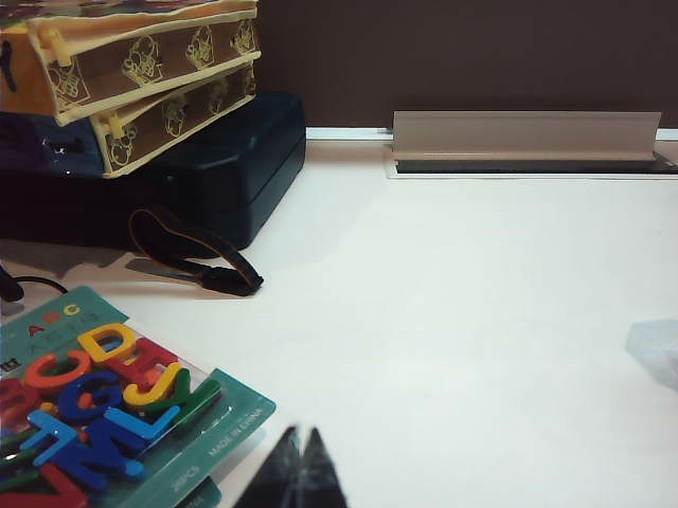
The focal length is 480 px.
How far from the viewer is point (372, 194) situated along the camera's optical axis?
562 millimetres

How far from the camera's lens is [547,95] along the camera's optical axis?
2.258ft

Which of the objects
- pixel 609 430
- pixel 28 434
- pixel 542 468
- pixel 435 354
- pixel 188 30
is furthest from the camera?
pixel 188 30

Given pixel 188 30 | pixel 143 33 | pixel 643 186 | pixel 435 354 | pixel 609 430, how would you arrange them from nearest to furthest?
pixel 609 430, pixel 435 354, pixel 143 33, pixel 188 30, pixel 643 186

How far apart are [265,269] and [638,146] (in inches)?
22.57

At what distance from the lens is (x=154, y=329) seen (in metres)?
0.354

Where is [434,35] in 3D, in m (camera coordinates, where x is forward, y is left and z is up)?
(0.648, -0.116, 0.295)

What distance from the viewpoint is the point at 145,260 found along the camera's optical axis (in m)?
0.434

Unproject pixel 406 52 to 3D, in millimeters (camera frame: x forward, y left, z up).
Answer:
(660, -80, 278)

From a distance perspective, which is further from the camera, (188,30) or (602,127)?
(602,127)

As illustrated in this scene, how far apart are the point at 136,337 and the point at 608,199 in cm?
50.8

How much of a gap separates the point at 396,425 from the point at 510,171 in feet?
1.440

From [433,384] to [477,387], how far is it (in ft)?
0.089

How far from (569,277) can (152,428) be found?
342mm

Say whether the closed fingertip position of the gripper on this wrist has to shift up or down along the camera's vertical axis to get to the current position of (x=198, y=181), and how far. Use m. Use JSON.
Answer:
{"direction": "up", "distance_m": 0.099}

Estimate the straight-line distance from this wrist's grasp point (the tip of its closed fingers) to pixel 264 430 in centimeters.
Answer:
19.7

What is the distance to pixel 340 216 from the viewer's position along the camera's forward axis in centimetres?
51.2

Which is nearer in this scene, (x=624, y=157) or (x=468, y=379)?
(x=468, y=379)

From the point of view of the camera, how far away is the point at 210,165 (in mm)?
396

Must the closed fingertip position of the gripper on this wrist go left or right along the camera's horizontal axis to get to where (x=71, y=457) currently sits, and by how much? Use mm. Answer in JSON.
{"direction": "left", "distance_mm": 112}

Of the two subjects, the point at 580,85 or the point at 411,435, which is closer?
the point at 411,435

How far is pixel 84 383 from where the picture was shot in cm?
25.1

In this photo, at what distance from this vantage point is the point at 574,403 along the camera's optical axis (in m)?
0.295

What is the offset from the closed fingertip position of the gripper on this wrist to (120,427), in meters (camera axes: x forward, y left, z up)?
(0.131, 0.097, -0.043)

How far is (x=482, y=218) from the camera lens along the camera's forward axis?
0.508m

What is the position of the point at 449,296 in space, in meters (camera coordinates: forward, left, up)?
(0.389, -0.082, -0.034)

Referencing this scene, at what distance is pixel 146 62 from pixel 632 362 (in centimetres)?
41.4
